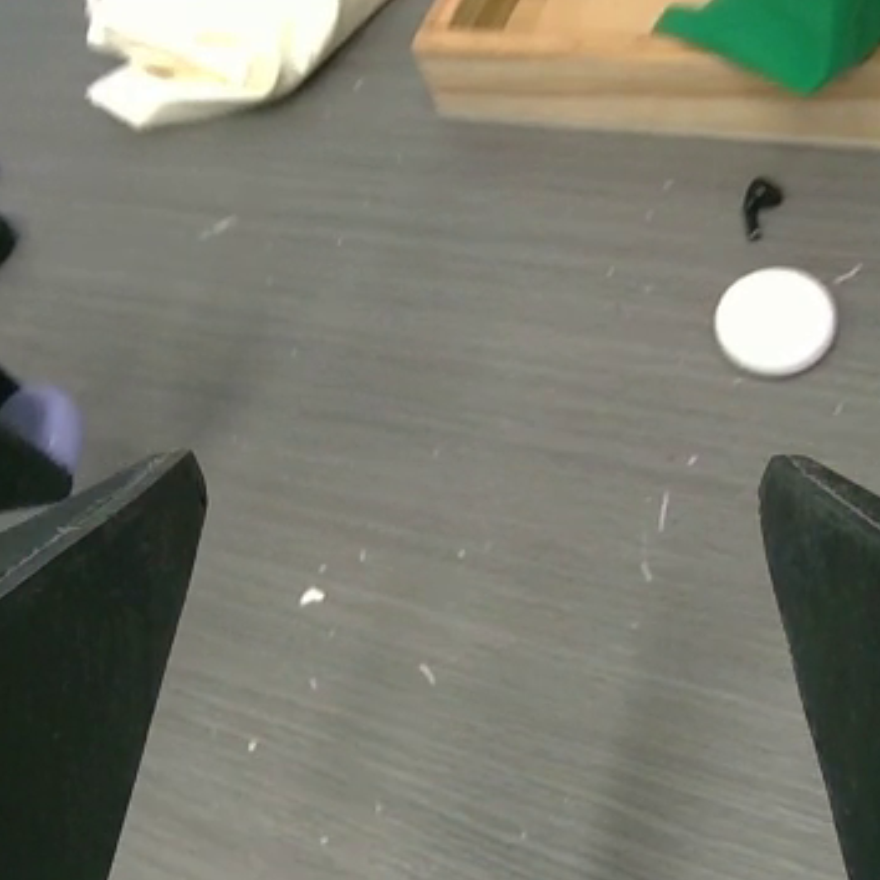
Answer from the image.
Edge to edge, how wide is the white round disc located at [779, 314] (mm)? Digits only.
Answer:
49
